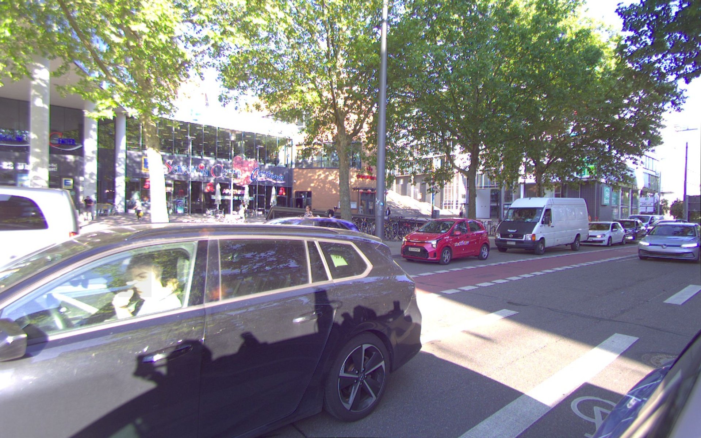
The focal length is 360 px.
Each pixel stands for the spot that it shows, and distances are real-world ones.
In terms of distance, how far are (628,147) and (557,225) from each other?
15214 millimetres

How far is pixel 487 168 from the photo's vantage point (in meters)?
35.1

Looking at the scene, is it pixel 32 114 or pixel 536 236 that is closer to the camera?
pixel 536 236

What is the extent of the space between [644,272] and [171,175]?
38.8 metres

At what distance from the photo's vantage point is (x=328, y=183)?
4505 centimetres

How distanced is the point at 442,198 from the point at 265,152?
42.3 metres

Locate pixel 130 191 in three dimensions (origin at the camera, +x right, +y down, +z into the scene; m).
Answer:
(-21.53, -2.24, 36.22)

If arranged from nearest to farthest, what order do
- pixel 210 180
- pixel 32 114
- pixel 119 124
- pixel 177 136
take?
1. pixel 32 114
2. pixel 119 124
3. pixel 210 180
4. pixel 177 136

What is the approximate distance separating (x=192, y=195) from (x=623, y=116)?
39685mm

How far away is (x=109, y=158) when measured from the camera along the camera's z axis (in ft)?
113

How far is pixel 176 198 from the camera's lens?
38531mm

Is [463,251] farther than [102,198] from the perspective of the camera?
No

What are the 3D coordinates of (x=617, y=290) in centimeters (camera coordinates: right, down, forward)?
(565, 151, 753)

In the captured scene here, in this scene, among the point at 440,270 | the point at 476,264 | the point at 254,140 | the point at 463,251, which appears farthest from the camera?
the point at 254,140

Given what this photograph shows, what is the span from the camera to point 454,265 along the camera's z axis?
1091 cm

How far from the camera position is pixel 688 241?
1302 centimetres

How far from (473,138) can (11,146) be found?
37148 mm

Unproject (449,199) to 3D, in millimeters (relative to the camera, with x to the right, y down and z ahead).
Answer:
(21820, -3131, 75999)

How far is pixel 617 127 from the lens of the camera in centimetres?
2778

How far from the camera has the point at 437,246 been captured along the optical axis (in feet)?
37.3

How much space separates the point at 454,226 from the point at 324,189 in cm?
3385

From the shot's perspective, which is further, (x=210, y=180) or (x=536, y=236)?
(x=210, y=180)

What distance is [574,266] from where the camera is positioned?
1115cm
